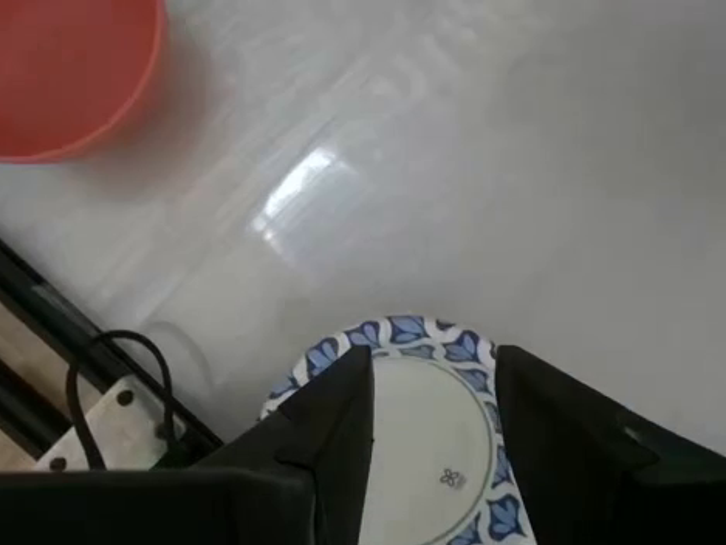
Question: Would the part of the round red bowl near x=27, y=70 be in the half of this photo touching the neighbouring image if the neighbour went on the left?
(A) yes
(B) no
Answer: A

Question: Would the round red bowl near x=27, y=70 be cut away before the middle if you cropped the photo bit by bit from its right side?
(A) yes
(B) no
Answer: B

